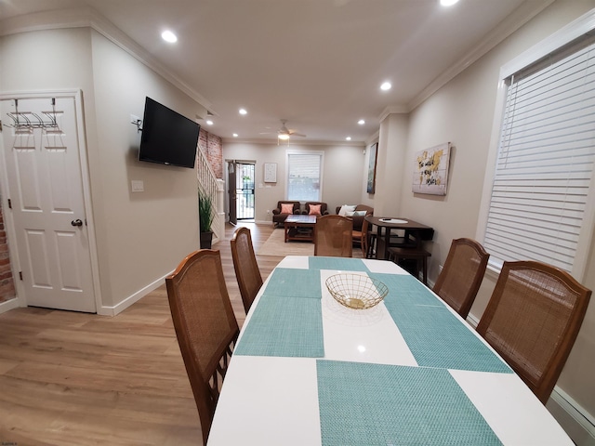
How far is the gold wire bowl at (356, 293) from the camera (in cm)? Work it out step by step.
Opposite edges: (327, 289), (388, 289)
Actual size ≈ 34.5 cm
Size in pixels = 388 - 327 = 61 px
Focal length ≈ 220 px
Depth = focal length × actual size / size in pixels = 220 × 34.5 / 61 = 124.4 cm
